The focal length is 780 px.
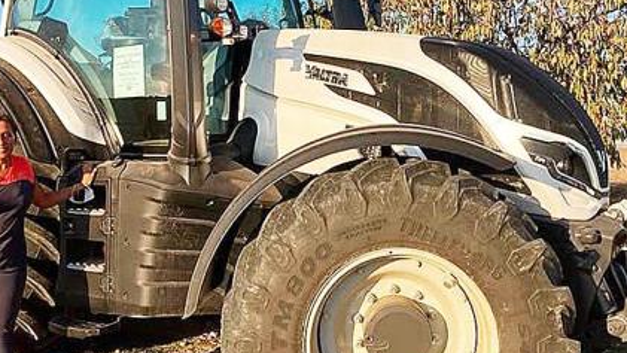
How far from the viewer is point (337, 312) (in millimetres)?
3503

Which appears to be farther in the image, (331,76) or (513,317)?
(331,76)

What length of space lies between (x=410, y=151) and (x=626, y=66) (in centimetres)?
499

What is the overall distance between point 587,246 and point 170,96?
227 centimetres

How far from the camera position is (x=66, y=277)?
4.17 metres

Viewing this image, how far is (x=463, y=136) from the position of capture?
3.89m

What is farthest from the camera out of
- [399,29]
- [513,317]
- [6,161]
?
[399,29]

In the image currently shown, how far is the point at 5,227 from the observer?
3783mm

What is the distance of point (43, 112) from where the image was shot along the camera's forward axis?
4279mm

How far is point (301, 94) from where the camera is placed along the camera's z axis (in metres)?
4.24

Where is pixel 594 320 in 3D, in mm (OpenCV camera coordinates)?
(1315, 675, 3651)

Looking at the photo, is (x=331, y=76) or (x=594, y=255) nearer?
(x=594, y=255)

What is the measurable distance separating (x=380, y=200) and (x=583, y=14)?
5.81m

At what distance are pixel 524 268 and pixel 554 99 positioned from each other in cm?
121

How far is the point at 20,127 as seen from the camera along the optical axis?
416cm

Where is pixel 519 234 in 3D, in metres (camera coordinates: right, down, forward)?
(0.86, 0.24, 3.27)

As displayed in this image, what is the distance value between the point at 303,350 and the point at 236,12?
1958 mm

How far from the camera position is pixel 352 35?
430 centimetres

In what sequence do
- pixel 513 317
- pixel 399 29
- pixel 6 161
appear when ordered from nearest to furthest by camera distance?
1. pixel 513 317
2. pixel 6 161
3. pixel 399 29

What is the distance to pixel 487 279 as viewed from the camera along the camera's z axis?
129 inches

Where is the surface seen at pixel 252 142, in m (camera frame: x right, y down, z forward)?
(-0.34, -0.19, 4.31)

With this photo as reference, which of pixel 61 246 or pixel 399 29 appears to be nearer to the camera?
pixel 61 246

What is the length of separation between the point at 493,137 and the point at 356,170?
3.07 feet
